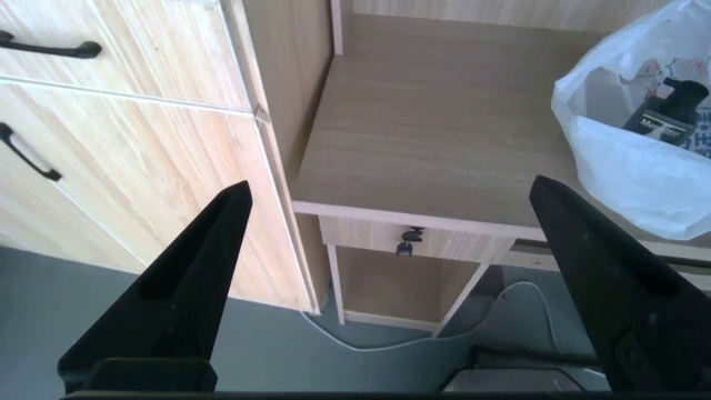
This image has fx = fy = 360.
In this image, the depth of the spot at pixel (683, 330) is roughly 7.1 cm.
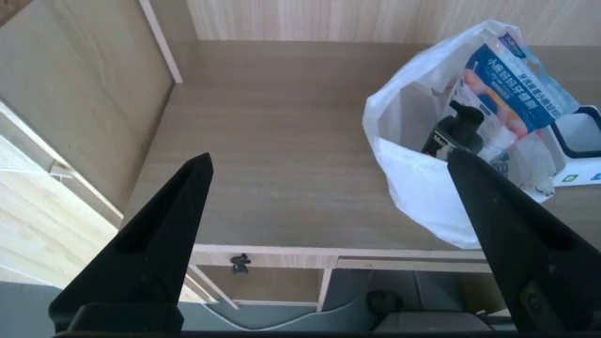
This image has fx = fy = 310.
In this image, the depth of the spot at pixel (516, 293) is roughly 9.0 cm.
